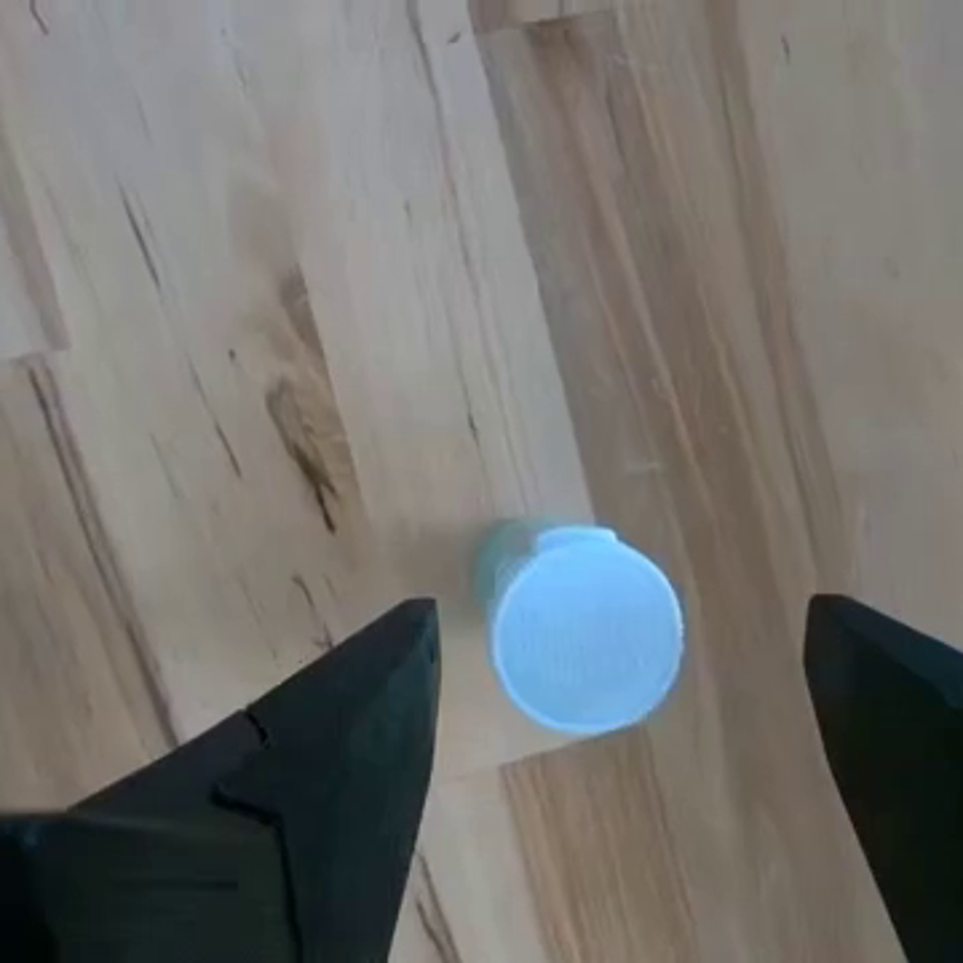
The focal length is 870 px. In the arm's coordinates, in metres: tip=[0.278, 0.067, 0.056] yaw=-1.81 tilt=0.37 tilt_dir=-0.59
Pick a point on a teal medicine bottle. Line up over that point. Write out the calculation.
Teal medicine bottle: pixel (589, 635)
Going straight down, the gripper lands at: (627, 618)
Offset right in the picture: about -0.006 m
Offset up in the picture: about -0.002 m
Picture right, in the arm's axes = (cos(yaw), sin(yaw)) = (cos(-1.81), sin(-1.81)) = (-0.237, -0.972)
Picture up, in the arm's axes = (-sin(yaw), cos(yaw)) = (0.972, -0.237)
Move = offset right * picture right + offset up * picture up = -0.006 * (-0.237, -0.972) + (-0.002) * (0.972, -0.237) = (-0.001, 0.006) m
Target = tip + move = (0.278, 0.067) + (-0.001, 0.006) = (0.277, 0.073) m
Distance to move = sqrt((-0.001)^2 + 0.006^2) = 0.006 m
Lined up already (within 0.02 m)? 0.006 < 0.02, so yes
